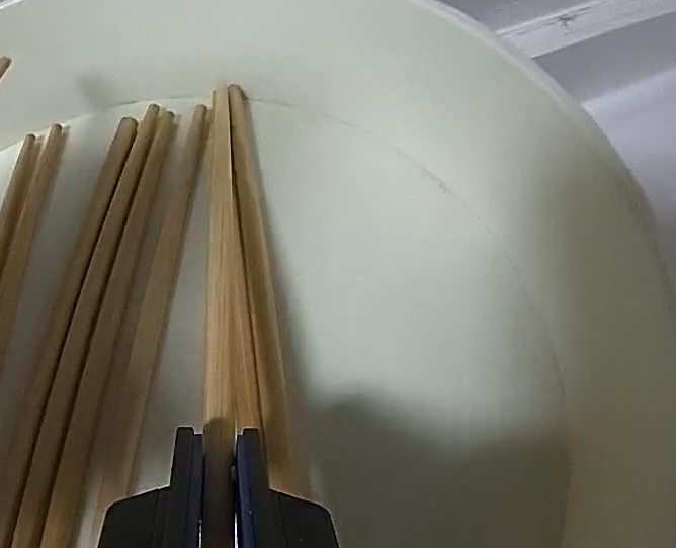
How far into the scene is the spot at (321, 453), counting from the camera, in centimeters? 15 cm
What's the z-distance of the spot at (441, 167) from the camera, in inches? 7 in
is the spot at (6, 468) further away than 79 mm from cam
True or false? true
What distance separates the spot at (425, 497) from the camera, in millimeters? 147 mm
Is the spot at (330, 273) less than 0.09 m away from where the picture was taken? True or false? false
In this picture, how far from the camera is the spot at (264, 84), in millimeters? 211 mm
